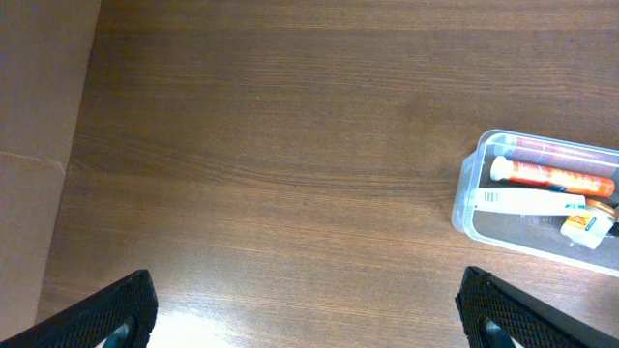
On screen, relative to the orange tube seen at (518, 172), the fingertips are lower.
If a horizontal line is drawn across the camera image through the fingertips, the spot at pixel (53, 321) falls below it.
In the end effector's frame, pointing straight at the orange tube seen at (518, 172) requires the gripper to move down.
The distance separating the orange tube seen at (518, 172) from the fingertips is 43 cm.
